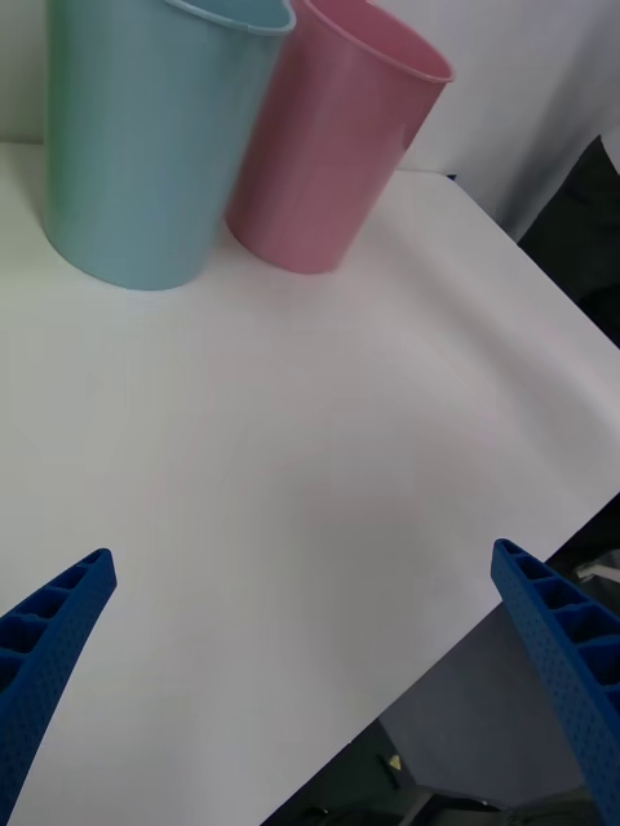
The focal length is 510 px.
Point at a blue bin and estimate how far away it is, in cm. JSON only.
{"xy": [145, 133], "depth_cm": 30.5}
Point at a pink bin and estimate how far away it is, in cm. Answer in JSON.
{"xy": [345, 98], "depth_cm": 38.6}
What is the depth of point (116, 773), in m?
0.249
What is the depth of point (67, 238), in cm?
37.8
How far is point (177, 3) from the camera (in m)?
0.248
